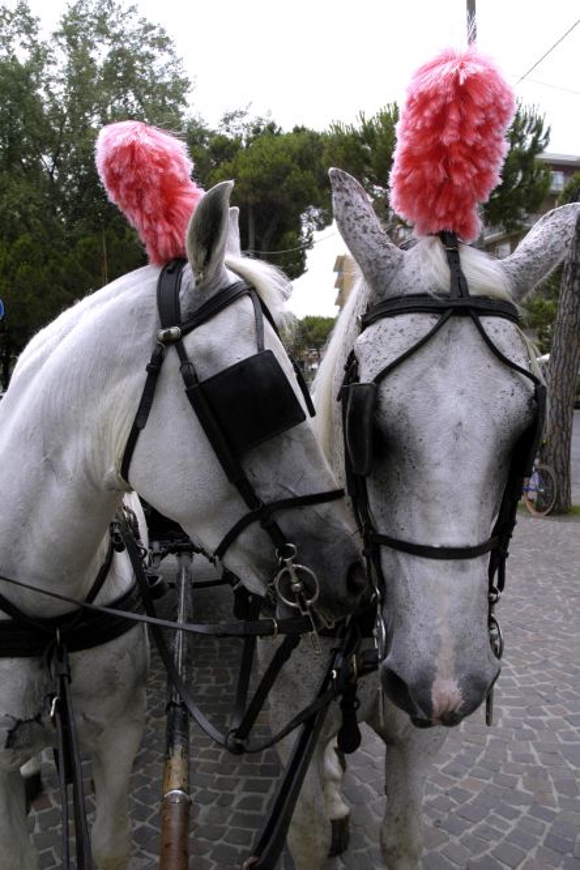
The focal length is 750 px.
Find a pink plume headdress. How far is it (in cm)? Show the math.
Pixel: (450, 143)
Edges: (431, 231), (470, 46)
Size in pixels = sqrt((470 - 431)^2 + (231 - 46)^2) = 189 px
Physical size: about 25.7 cm
Depth = focal length * physical size / size in pixels = 750 * 25.7 / 189 = 102.0 cm
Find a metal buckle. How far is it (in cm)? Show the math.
Pixel: (298, 588)
Edges: (284, 545), (319, 652)
Size in pixels = sqrt((319 - 284)^2 + (652 - 545)^2) = 113 px
Physical size: about 13.8 cm
Depth = focal length * physical size / size in pixels = 750 * 13.8 / 113 = 91.6 cm
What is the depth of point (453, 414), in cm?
86.5
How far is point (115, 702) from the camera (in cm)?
117.3
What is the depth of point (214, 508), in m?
0.92
